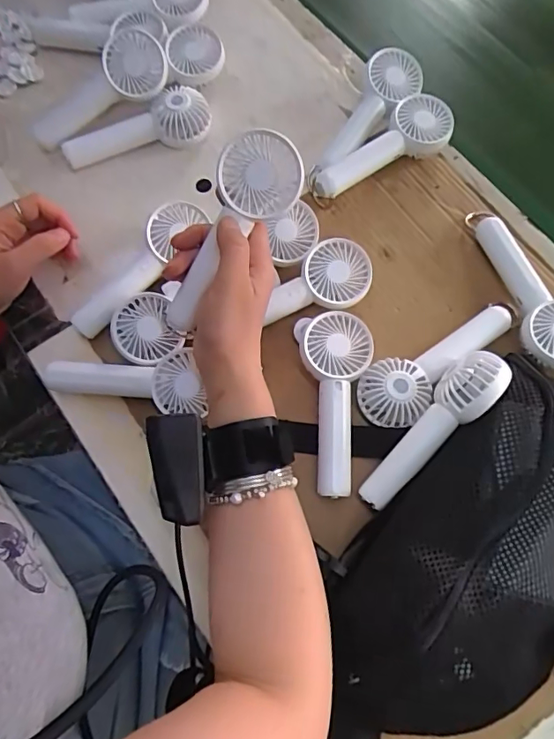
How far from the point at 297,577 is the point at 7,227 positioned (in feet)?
1.12

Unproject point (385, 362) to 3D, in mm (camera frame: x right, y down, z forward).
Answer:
(86, -5, 403)

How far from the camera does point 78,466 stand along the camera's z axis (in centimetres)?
50.9

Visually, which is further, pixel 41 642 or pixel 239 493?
pixel 239 493

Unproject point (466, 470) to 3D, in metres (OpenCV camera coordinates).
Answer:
(0.133, 0.071, 0.354)

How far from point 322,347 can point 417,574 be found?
6.94 inches

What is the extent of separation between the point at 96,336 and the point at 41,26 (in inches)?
14.36

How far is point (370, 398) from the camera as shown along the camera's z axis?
0.40 meters

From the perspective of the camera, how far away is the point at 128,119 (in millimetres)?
479

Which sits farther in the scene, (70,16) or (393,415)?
(70,16)

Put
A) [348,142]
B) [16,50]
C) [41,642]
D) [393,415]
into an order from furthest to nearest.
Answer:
1. [16,50]
2. [348,142]
3. [393,415]
4. [41,642]

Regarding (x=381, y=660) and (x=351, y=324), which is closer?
(x=381, y=660)

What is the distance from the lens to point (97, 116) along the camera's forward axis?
0.48 m

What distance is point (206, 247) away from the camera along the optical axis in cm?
35.7

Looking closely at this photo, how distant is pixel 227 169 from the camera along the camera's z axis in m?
0.34

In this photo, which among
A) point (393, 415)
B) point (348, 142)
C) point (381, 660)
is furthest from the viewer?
point (348, 142)

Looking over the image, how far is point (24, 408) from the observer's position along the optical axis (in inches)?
45.02

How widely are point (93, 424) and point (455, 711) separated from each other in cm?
32.9

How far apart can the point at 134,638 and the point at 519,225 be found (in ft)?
1.71

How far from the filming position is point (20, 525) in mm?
315

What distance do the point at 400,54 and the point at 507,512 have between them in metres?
0.43

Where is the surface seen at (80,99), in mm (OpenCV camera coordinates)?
(-188, -258, 481)

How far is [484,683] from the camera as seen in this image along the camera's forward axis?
320 mm
